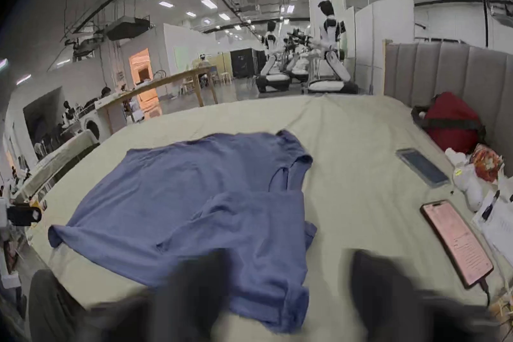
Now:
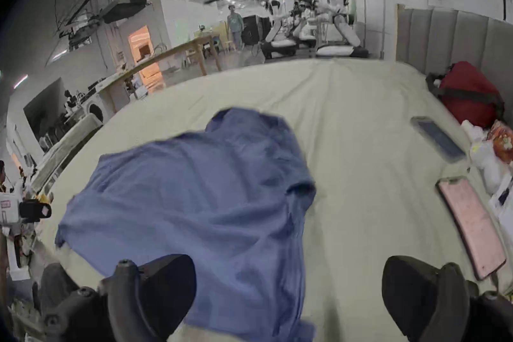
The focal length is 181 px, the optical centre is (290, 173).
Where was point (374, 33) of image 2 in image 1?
[363, 67]
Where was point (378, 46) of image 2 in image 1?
[368, 80]
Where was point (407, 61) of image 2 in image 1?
[393, 95]
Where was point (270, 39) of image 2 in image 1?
[265, 72]
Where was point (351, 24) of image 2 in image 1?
[341, 59]
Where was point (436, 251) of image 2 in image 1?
[422, 265]
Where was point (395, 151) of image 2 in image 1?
[381, 180]
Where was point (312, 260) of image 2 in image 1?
[308, 278]
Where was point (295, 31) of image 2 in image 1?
[289, 66]
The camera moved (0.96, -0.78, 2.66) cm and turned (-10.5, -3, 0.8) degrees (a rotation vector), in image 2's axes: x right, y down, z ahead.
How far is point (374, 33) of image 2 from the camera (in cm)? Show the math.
Same point in image 1: (363, 67)
Lens distortion: too large to triangulate
Depth ≈ 242.8 cm
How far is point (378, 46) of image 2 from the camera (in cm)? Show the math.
Same point in image 1: (368, 80)
Lens distortion: too large to triangulate
Depth ≈ 245.6 cm
